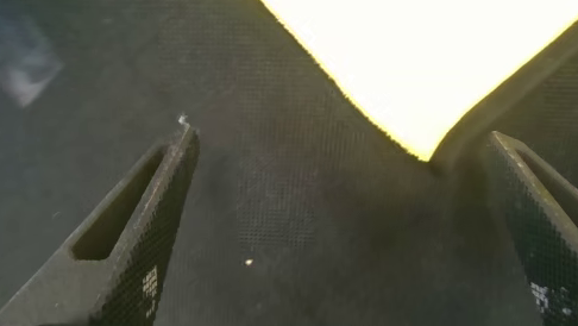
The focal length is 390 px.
> What depth would a depth sensor at the camera report for the spot at pixel (49,93)? Use inches. No need to be exact.
Around 6 inches.
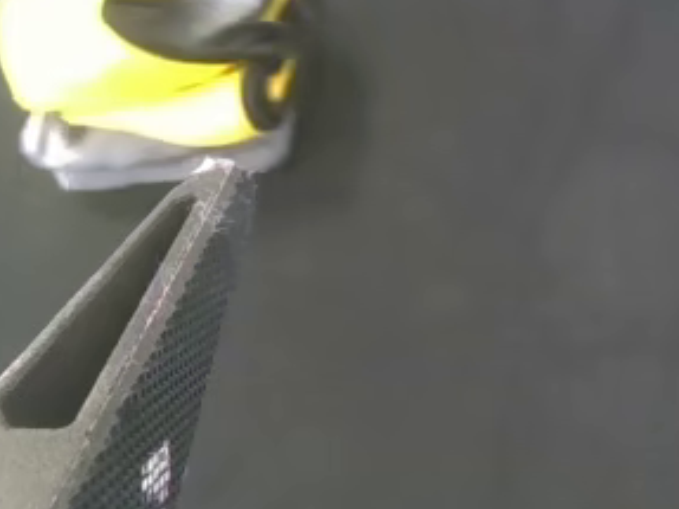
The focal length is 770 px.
> What depth would a depth sensor at the camera report for the spot at pixel (521,462)? Use inches. No need to be exact.
Around 15 inches.
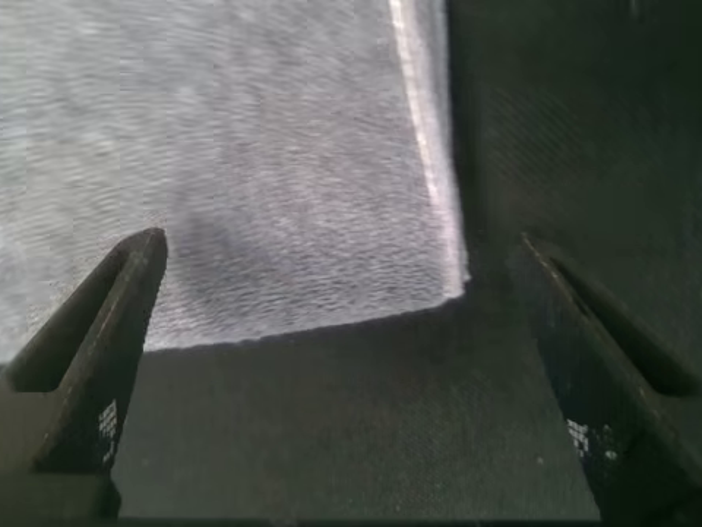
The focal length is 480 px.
> What depth would a depth sensor at the camera report for the spot at pixel (666,158)? Use inches. No need to be exact.
Around 6 inches.
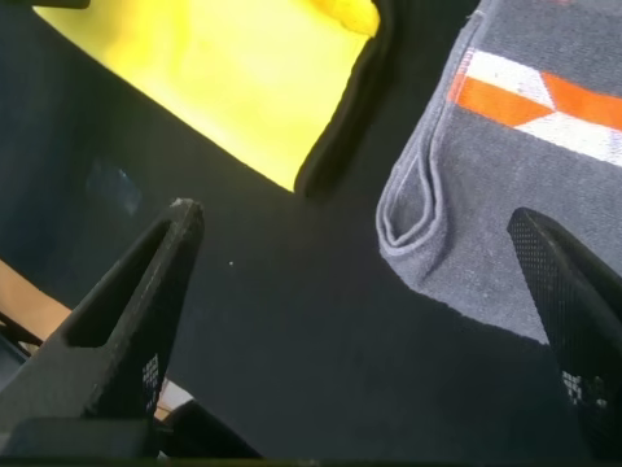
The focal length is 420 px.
> What depth would a depth sensor at the camera report for the spot at pixel (372,104)? Use inches. No need to be exact.
Around 12 inches.
